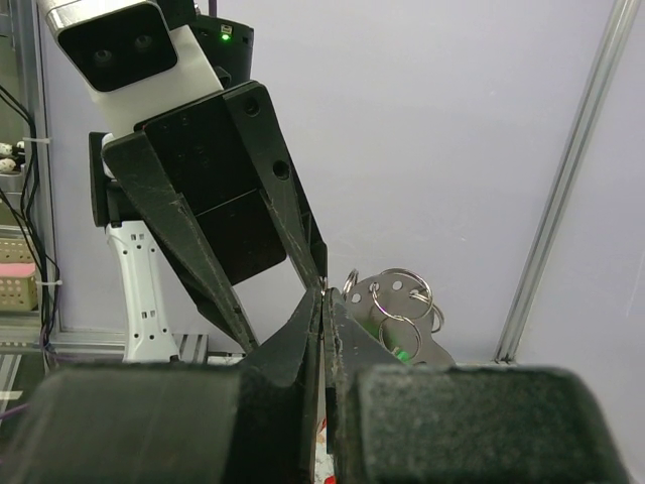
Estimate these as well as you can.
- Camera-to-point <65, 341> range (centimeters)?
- roughly 75.2 cm
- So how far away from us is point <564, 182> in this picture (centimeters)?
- roughly 84.4 cm
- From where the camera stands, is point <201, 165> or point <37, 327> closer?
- point <201, 165>
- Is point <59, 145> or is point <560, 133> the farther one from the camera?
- point <560, 133>
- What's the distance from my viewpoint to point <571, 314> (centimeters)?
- roughly 82.0 cm
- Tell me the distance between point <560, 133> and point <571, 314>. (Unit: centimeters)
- roughly 38.2 cm
